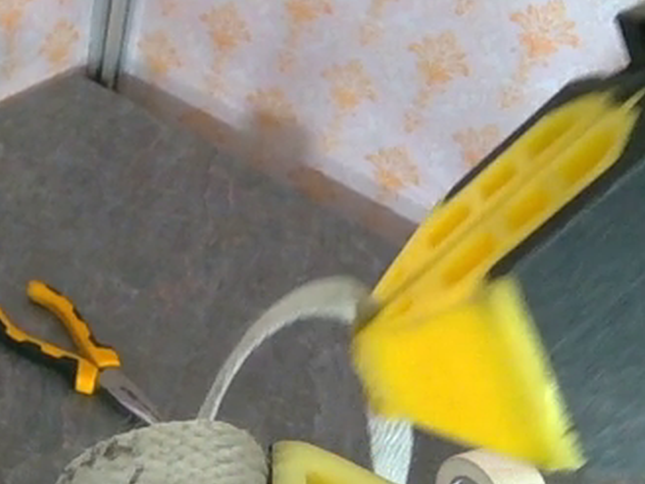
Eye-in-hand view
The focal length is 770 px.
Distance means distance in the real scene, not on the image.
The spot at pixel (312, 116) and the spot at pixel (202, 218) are 17.9 centimetres apart.
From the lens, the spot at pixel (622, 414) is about 11.9 centimetres away.
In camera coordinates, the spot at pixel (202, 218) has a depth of 68.2 centimetres.
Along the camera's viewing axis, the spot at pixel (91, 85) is 79.4 centimetres out.
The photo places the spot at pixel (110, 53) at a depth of 82.4 centimetres.
